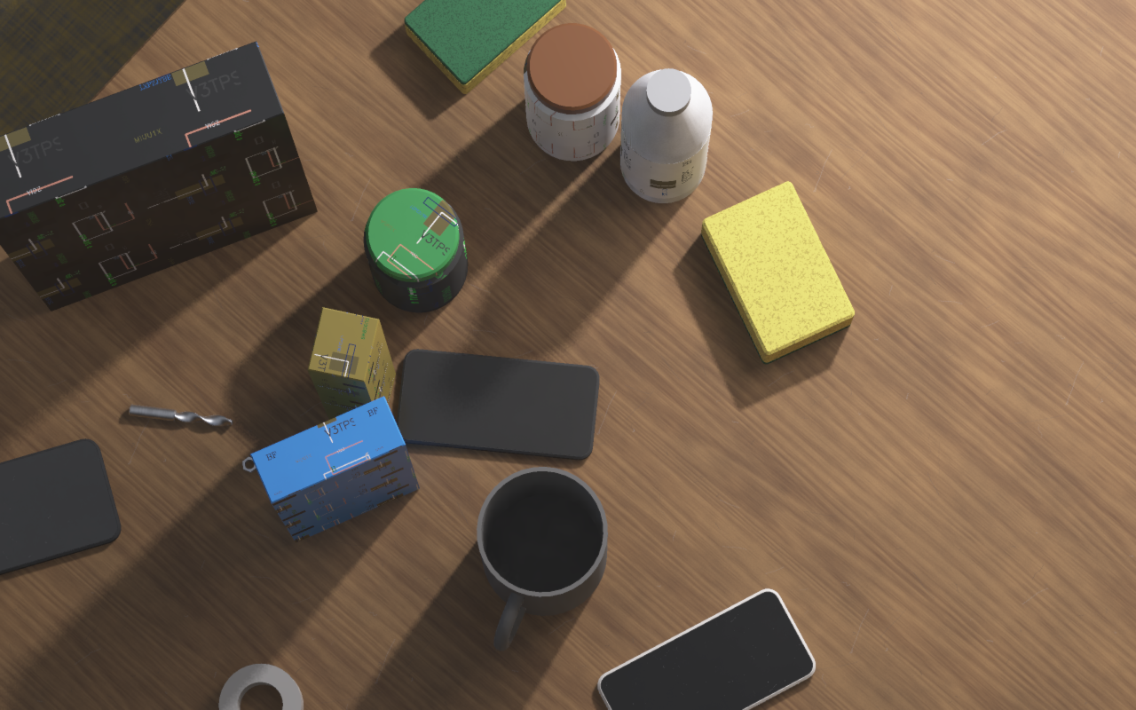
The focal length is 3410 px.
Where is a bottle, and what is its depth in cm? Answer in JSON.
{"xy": [665, 135], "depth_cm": 231.9}
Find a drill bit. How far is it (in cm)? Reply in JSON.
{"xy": [175, 415], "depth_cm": 243.4}
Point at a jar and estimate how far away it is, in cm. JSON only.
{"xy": [572, 91], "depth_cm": 234.3}
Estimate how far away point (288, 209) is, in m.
2.432
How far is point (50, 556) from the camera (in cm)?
241.6
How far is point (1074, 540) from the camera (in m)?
2.421
